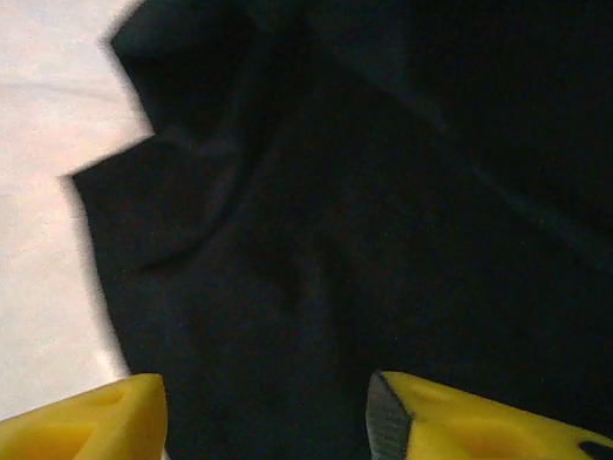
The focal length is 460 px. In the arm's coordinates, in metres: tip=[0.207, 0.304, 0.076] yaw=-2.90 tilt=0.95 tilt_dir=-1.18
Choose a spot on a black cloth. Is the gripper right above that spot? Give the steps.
Black cloth: pixel (385, 178)
Going straight down, the gripper lands at: (306, 421)
Offset right in the picture ≈ 0.035 m
Offset up in the picture ≈ 0.087 m
Picture right, in the arm's axes = (cos(yaw), sin(yaw)) = (cos(-2.90), sin(-2.90)) = (-0.971, -0.239)
Picture up, in the arm's axes = (-sin(yaw), cos(yaw)) = (0.239, -0.971)
Move = offset right × picture right + offset up × picture up = 0.035 × (-0.971, -0.239) + 0.087 × (0.239, -0.971) = (-0.013, -0.093) m
New position = tip + move = (0.207, 0.304) + (-0.013, -0.093) = (0.194, 0.211) m
Length of the move = √((-0.013)² + (-0.093)²) = 0.094 m
Lined up (within 0.02 m)? 0.094 ≥ 0.02, so no
